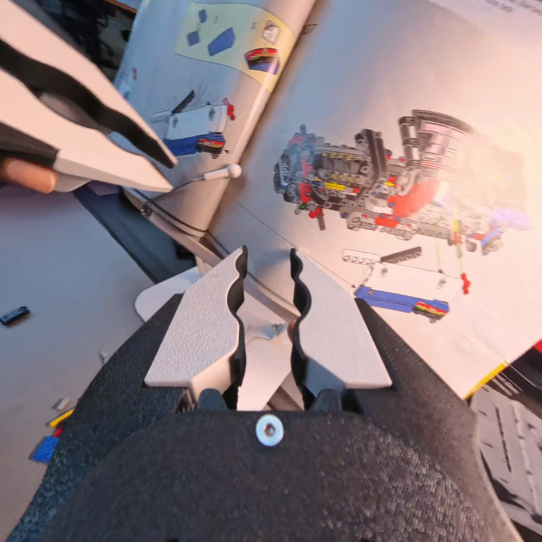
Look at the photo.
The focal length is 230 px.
which is nearer, the spot at (223, 274) or the spot at (450, 230)

the spot at (223, 274)

Note to self: check how much farther the spot at (106, 16) is from the camera than the spot at (406, 332).

roughly 2.387 m

Camera-to-spot at (122, 353) range?

roughly 0.070 m

